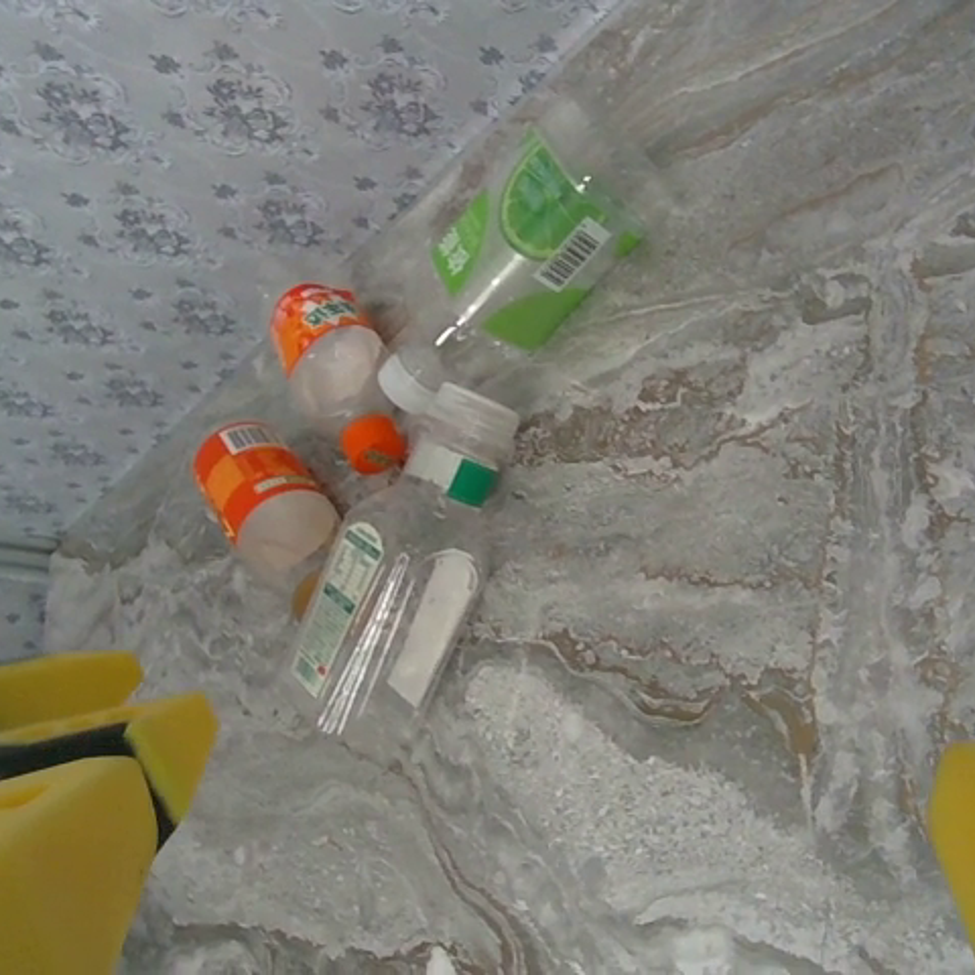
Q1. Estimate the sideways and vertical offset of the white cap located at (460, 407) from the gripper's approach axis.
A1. left by 3.2 cm and down by 4.5 cm

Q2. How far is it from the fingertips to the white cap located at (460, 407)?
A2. 26.7 cm

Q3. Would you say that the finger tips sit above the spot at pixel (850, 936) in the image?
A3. yes

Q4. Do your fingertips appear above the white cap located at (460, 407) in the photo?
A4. no

